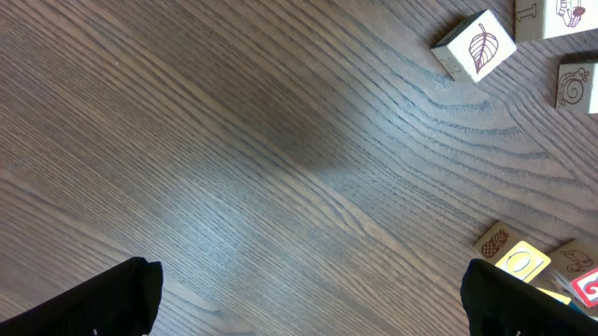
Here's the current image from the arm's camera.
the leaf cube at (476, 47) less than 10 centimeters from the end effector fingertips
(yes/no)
No.
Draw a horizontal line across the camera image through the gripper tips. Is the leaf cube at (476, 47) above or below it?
Above.
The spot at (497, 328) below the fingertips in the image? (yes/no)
Yes.
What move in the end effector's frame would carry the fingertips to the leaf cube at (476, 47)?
10.5 centimeters to the right, then 5.9 centimeters up, then 12.0 centimeters forward.
